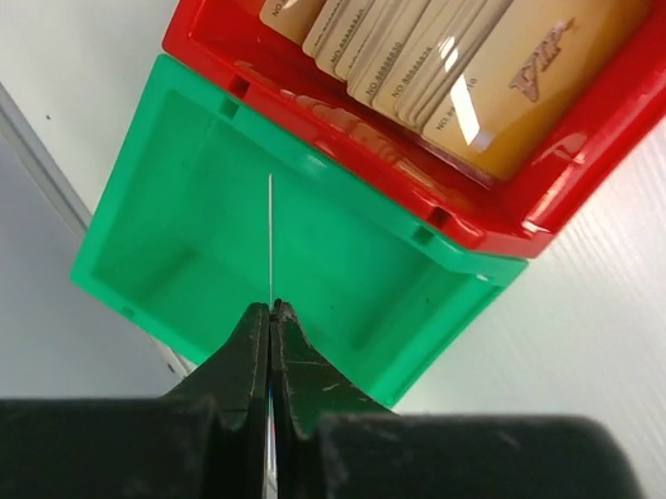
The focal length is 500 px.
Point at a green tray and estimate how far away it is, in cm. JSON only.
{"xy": [382, 290], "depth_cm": 28.3}
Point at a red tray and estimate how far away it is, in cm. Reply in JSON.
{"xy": [218, 36], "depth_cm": 20.2}
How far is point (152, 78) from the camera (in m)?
0.194
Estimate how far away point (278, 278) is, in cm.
29.9
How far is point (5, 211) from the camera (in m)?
0.342
